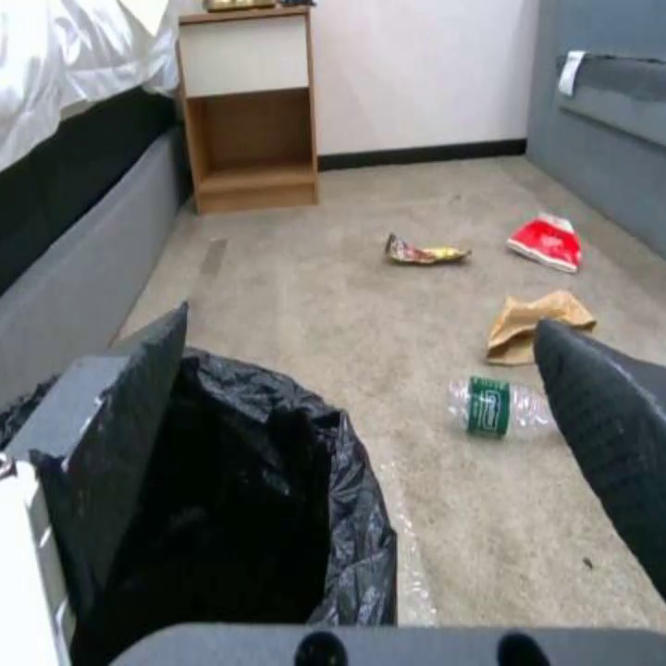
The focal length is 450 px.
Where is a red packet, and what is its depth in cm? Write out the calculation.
Pixel: (548, 241)
Edges: (540, 261), (559, 218)
Size in the image = sqrt((559 - 540)^2 + (261 - 218)^2) = 47 px
Actual size: about 11.3 cm
Depth = focal length * actual size / size in the image = 450 * 11.3 / 47 = 108.2 cm
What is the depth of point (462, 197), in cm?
145.2
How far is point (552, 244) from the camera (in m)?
1.066
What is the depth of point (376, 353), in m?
0.840
